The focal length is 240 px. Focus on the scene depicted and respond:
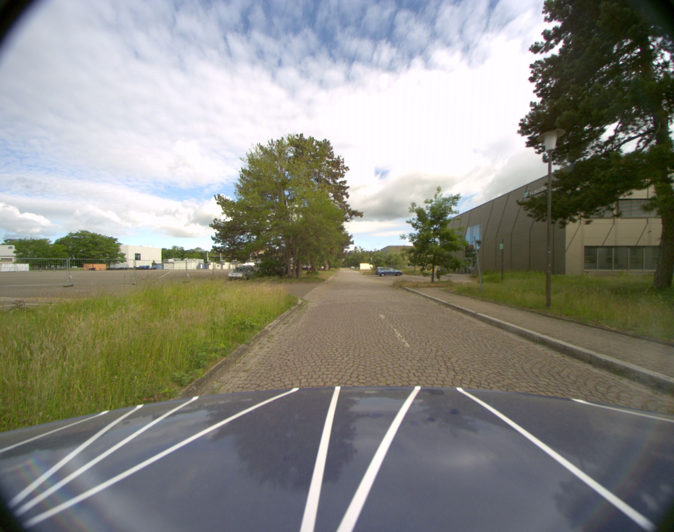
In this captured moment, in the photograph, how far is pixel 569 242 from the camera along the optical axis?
67.2ft

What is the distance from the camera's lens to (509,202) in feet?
90.8

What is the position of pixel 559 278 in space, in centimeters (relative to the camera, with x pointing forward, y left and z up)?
(1905, -1785, -83)

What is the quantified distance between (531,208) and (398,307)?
8.99 metres

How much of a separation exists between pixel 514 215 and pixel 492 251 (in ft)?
18.2

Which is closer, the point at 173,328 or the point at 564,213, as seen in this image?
the point at 173,328

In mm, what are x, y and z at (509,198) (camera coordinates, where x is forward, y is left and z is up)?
(27692, -20000, 8196)

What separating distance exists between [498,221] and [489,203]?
10.4 ft

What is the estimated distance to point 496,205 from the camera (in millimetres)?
30273

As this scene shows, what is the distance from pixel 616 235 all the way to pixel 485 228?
12.8 metres

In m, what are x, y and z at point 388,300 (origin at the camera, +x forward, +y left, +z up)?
(11.75, -2.49, -1.57)

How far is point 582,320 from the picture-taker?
20.6 feet

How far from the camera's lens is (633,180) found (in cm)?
800

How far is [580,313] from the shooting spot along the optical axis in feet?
21.7

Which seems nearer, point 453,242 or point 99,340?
point 99,340

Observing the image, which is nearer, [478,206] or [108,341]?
[108,341]

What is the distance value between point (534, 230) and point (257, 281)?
28.0 metres

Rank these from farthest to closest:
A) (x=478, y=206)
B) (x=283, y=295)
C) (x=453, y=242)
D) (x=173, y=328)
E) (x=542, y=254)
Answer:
(x=478, y=206) → (x=542, y=254) → (x=453, y=242) → (x=283, y=295) → (x=173, y=328)

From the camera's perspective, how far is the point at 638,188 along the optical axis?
8605 millimetres

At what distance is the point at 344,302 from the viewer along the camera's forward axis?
1075cm

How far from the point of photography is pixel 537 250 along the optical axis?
2366cm

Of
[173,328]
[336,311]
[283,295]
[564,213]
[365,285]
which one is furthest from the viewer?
[365,285]

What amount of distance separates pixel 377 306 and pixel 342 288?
308 inches
